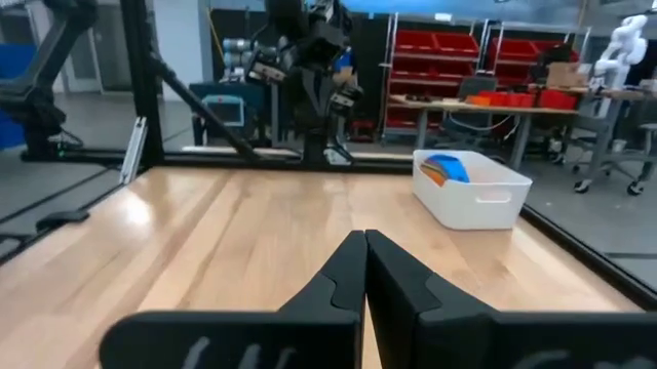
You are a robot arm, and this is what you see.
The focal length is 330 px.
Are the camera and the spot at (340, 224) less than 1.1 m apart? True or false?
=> true
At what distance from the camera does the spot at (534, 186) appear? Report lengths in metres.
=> 3.36
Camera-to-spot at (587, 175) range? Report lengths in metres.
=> 3.31
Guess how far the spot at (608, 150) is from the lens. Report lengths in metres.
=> 3.22
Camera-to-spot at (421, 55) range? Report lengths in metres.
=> 4.37
